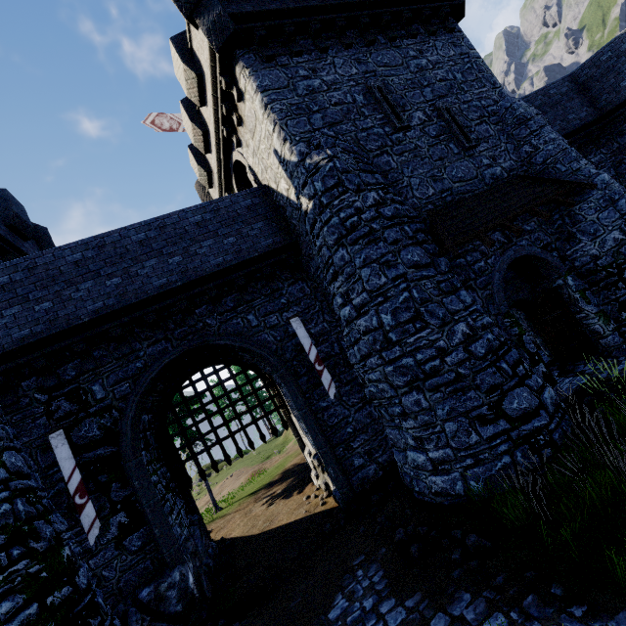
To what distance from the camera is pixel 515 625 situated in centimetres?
413

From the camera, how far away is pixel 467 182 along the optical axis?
10.4 metres

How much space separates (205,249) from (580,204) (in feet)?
41.5

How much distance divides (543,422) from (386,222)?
19.4 feet

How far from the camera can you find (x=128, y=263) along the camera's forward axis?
978 cm

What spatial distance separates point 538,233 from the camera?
34.4ft

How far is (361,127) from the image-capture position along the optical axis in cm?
991

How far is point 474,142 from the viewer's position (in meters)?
10.8

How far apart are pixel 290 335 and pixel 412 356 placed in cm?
467

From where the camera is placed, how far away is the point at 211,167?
15695mm

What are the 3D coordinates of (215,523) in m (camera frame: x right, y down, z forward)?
(-4.81, 10.41, 15.46)

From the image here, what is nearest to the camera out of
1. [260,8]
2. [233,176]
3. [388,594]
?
[388,594]

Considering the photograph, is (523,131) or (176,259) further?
(523,131)

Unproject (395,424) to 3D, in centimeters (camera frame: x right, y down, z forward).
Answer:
(232, 315, 880)

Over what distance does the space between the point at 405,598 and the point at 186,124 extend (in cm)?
1783

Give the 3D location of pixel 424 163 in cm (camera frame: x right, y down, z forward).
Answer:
(359, -483, 1012)

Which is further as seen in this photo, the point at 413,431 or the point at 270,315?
the point at 270,315

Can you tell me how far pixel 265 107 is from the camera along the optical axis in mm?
9469

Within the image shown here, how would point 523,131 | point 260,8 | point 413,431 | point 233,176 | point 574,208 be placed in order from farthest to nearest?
point 233,176 → point 523,131 → point 574,208 → point 260,8 → point 413,431

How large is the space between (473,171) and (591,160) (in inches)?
355

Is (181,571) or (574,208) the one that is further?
(574,208)

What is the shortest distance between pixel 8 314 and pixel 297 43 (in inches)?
473

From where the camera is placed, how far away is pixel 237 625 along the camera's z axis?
22.9ft
